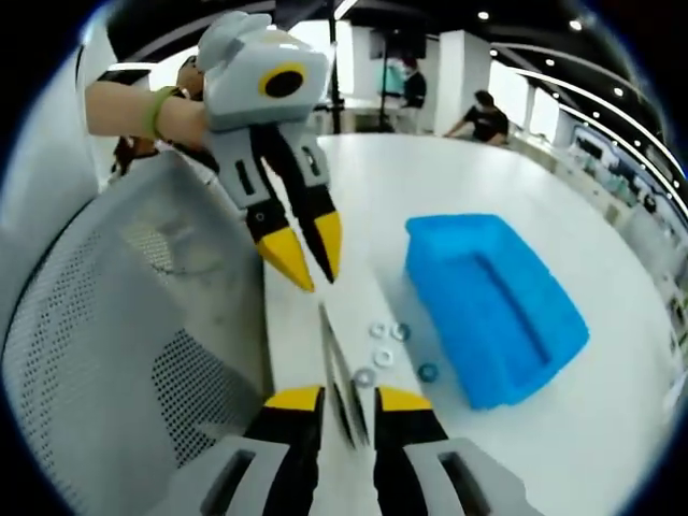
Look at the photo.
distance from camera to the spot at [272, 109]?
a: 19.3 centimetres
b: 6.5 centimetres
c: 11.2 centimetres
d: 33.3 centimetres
c
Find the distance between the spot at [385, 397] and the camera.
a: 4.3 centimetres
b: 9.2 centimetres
b
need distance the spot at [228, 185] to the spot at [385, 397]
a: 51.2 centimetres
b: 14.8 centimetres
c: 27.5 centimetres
b
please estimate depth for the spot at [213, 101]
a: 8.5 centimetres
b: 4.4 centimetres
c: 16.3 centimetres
a
